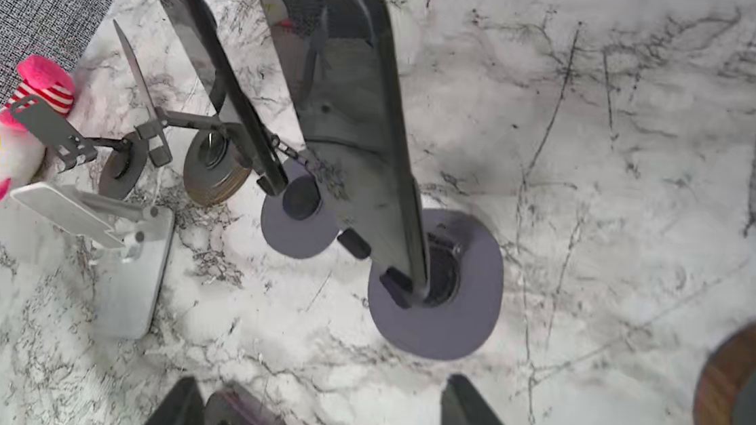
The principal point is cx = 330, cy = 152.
Input: vector from the fingertips to the dark phone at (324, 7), camera axes (x right, y down, z forward), in cm?
Output: (0.3, -9.1, 4.8)
